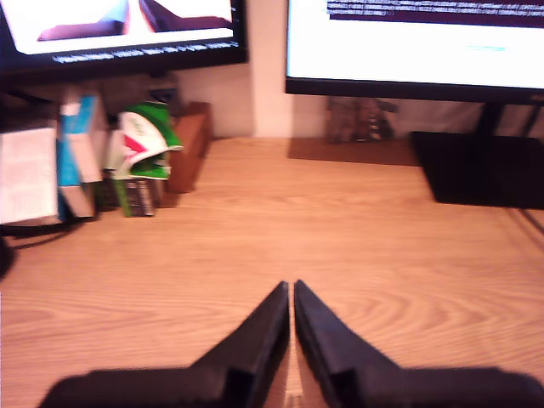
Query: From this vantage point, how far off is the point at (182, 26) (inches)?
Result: 17.3 in.
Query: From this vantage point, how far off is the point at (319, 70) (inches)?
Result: 16.4 in.
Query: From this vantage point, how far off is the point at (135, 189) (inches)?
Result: 15.8 in.
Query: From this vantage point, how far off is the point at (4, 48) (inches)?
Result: 15.0 in.
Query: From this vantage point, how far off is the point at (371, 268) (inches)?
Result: 14.2 in.
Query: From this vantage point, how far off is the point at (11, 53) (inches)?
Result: 15.2 in.
